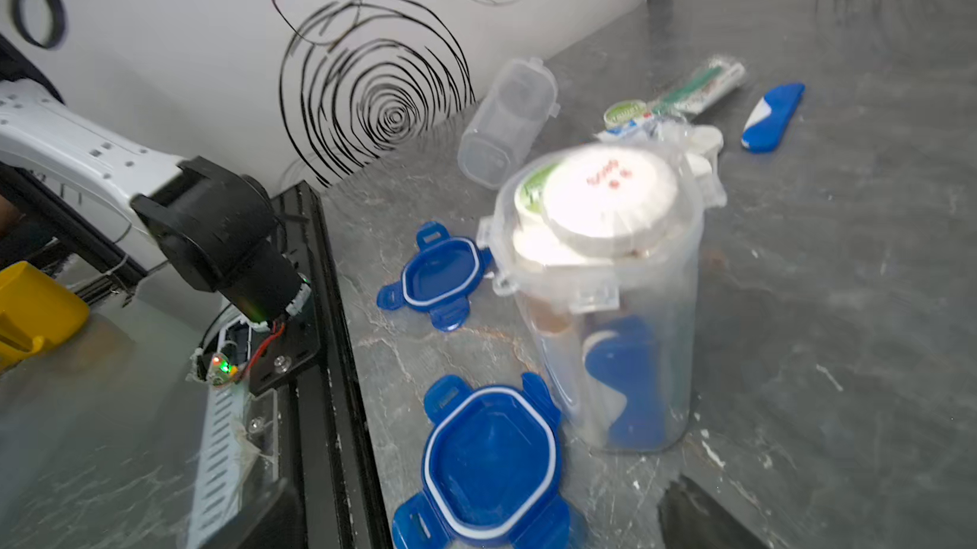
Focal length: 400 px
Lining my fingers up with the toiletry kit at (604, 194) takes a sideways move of 39 mm to the right.
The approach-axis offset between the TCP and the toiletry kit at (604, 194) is 66 mm.
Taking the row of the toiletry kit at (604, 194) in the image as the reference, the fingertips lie below it.
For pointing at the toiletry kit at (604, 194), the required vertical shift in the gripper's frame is up.
